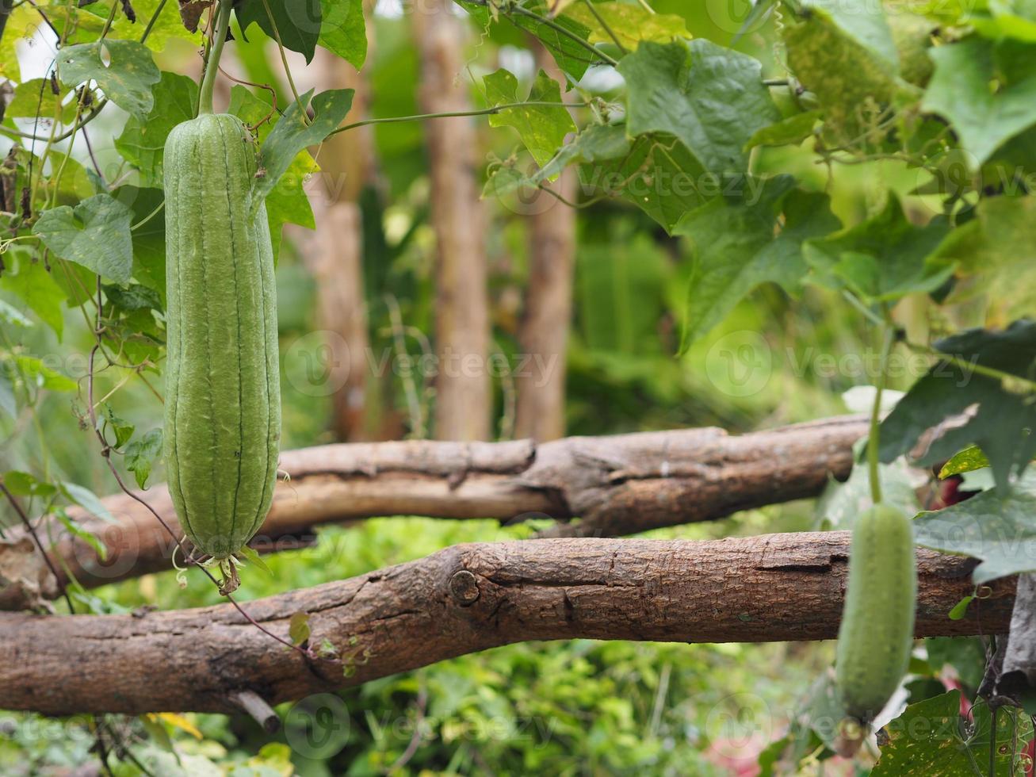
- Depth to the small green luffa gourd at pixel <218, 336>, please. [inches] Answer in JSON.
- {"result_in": 44.5}
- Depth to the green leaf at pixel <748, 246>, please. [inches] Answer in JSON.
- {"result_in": 41.0}
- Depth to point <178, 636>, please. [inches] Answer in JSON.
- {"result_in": 53.7}
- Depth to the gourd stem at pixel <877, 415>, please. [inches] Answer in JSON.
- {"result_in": 39.1}
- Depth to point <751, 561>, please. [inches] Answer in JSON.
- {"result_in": 46.8}
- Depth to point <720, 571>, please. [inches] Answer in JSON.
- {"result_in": 46.9}
